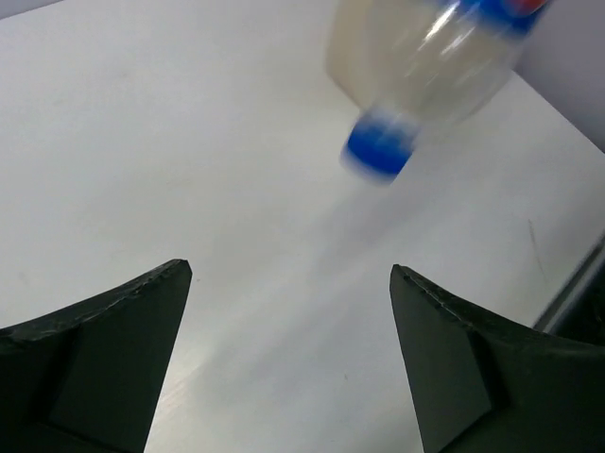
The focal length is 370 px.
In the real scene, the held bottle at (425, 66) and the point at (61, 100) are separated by 0.41 m, point to point.
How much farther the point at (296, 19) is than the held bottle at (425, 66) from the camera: 0.16 m.
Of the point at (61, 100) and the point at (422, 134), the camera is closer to the point at (61, 100).
